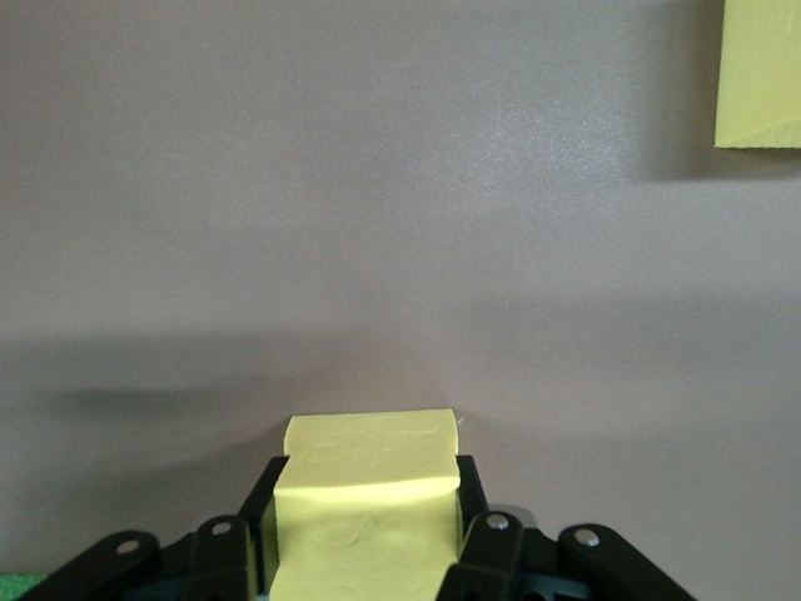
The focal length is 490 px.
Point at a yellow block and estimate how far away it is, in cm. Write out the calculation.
Position in the image: (368, 482)
Endpoints: (275, 505), (457, 505)
Apparent size = 457 - 275 = 182 px
Actual size ≈ 4.8 cm
Distance from the camera = focal length × actual size / apparent size = 490 × 4.8 / 182 = 12.9 cm
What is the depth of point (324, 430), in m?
0.169
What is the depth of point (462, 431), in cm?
19.2
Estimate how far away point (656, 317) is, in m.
0.191
